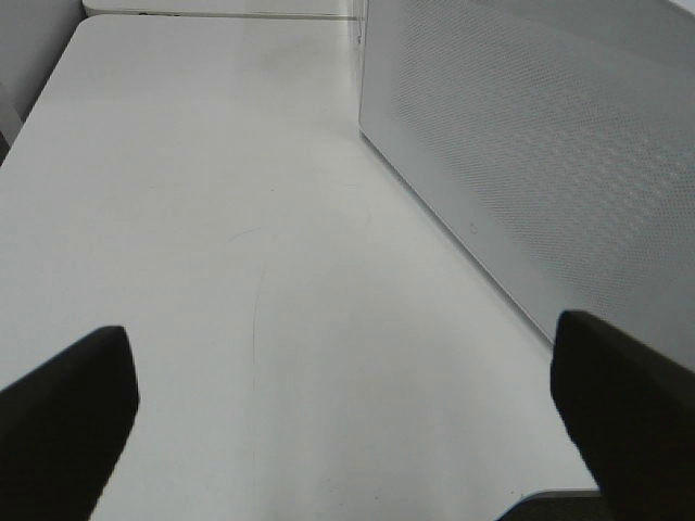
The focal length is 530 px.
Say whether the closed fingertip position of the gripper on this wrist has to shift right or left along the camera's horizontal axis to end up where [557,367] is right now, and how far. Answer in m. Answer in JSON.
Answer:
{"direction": "right", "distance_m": 0.047}

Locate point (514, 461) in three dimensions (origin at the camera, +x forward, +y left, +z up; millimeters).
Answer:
(347, -108, -145)

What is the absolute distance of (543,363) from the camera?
39.3 centimetres

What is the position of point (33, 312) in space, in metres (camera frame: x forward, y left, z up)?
(0.410, 0.236, -0.057)

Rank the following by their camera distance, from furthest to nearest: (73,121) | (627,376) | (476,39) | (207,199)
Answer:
(73,121) → (207,199) → (476,39) → (627,376)

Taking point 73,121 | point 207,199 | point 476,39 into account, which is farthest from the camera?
point 73,121

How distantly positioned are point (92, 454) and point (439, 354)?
31.7 centimetres

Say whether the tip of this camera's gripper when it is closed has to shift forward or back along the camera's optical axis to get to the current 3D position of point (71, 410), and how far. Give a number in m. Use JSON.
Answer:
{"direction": "back", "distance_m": 0.025}

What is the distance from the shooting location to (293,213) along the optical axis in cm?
48.3

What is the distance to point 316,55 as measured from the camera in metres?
0.65

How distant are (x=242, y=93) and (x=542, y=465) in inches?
18.21

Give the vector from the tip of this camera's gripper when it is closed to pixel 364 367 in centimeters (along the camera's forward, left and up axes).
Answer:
(26.6, -1.4, -6.2)

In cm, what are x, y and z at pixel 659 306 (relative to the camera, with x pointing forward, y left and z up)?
(30.0, -17.4, -3.9)

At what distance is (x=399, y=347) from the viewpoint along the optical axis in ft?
1.30

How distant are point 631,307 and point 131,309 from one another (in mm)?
345

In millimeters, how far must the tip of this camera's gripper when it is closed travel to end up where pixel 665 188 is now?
228

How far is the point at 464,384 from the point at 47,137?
18.21 inches

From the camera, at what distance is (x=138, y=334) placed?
39.8cm

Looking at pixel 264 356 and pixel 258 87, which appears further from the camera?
pixel 258 87

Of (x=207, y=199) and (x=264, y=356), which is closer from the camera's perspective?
(x=264, y=356)

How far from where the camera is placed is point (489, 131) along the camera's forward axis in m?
0.38

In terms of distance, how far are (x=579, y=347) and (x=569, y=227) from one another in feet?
0.82

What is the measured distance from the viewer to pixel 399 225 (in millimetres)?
476

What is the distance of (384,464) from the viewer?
1.126 feet

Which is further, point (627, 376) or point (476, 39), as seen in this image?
point (476, 39)

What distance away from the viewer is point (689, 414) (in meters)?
0.08

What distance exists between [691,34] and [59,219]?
0.47 meters
